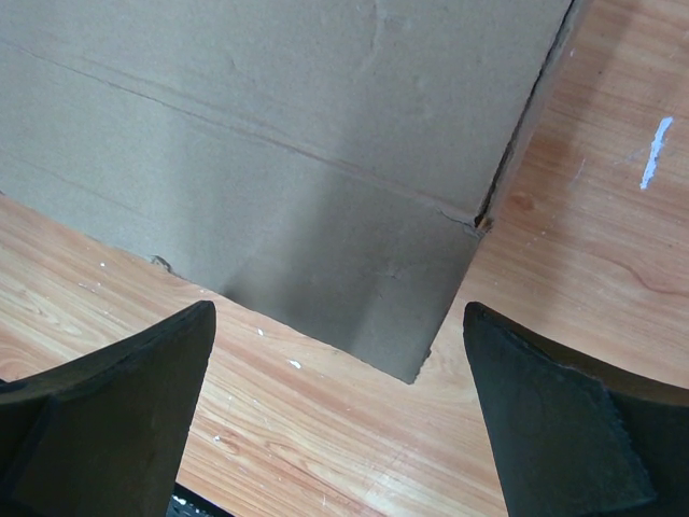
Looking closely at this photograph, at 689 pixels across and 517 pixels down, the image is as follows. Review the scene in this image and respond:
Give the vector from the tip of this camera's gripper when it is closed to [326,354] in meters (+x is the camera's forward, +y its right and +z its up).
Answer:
(0.072, -0.001, -0.033)

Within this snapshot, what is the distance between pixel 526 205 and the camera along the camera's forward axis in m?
0.171

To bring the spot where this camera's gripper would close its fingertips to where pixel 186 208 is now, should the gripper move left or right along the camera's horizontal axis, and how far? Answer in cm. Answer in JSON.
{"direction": "left", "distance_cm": 5.0}

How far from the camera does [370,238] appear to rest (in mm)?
134

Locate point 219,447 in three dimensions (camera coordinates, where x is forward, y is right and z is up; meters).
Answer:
(0.267, -0.079, -0.123)

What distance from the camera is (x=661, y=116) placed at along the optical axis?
0.149 meters

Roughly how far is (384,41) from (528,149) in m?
0.079

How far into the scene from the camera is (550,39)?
10.1 cm

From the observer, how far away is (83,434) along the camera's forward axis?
7.5 cm

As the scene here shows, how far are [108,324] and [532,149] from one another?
0.261 metres

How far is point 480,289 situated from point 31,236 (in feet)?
0.895

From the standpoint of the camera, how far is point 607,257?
0.167 metres

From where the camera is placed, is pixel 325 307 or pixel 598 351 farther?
pixel 598 351

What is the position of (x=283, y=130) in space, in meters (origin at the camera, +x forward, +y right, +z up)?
(0.135, -0.019, 0.040)

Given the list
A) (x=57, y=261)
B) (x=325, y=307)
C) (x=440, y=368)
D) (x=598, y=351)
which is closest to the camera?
(x=325, y=307)

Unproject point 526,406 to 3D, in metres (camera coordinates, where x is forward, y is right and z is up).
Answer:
(0.100, 0.045, -0.036)

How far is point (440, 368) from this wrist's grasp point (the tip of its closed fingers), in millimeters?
85

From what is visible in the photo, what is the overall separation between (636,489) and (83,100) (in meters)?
0.190

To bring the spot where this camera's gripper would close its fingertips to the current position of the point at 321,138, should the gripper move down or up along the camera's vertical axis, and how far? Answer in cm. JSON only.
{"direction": "up", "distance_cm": 5.7}

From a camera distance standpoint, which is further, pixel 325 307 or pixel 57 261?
pixel 57 261

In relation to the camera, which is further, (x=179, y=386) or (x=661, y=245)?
(x=661, y=245)

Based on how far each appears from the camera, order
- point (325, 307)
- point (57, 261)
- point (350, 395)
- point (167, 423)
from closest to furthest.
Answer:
point (167, 423), point (325, 307), point (350, 395), point (57, 261)

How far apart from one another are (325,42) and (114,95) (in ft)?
0.262

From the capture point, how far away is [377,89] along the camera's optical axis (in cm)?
12.4

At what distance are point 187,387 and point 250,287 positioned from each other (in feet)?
0.133

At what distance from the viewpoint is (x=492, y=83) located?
0.365 ft

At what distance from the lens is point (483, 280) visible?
18.5 centimetres
